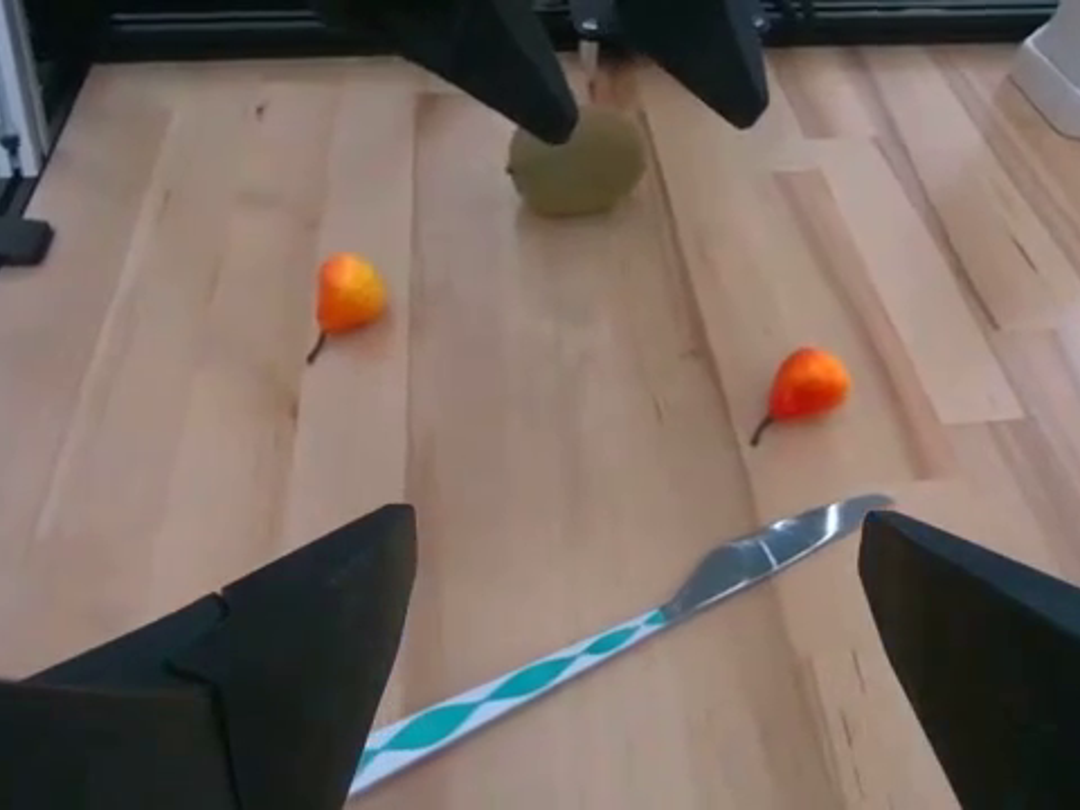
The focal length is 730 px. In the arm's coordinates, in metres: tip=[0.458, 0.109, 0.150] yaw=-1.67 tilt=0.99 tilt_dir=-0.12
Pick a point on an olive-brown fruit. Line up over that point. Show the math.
Olive-brown fruit: at (577, 165)
Going straight down, the gripper lands at: (604, 753)
Error right in the image ≈ -0.011 m
Error up in the image ≈ 0.262 m
Image right, in the arm's axes = (cos(yaw), sin(yaw)) = (cos(-1.67), sin(-1.67)) = (-0.099, -0.995)
Image up, in the arm's axes = (-sin(yaw), cos(yaw)) = (0.995, -0.099)
Move = error right × image right + error up × image up = -0.011 × (-0.099, -0.995) + 0.262 × (0.995, -0.099) = (0.262, -0.015) m
Target = tip + move = (0.458, 0.109) + (0.262, -0.015) = (0.720, 0.094) m
Distance to move = √(0.262² + (-0.015)²) = 0.262 m
Lined up before moving (within 0.02 m)? 0.262 ≥ 0.02, so no
